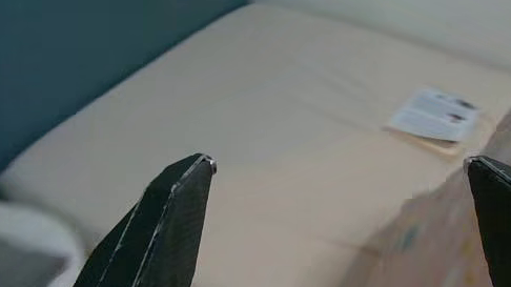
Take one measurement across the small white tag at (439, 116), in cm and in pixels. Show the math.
Real span ≈ 14.5 cm
Endpoints: (403, 105), (474, 127)
Span in the image = √((474 − 403)² + (127 − 105)²) = 74 px
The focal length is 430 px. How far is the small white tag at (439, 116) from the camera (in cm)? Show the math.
Depth = focal length × real span ÷ span in the image = 430 × 14.5 ÷ 74 = 84.3 cm
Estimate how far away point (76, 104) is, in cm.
82.7
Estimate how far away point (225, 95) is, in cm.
88.1
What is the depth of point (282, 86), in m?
0.917
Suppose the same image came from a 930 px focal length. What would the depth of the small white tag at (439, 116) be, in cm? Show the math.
Depth = focal length × real span ÷ span in the image = 930 × 14.5 ÷ 74 = 182.2 cm
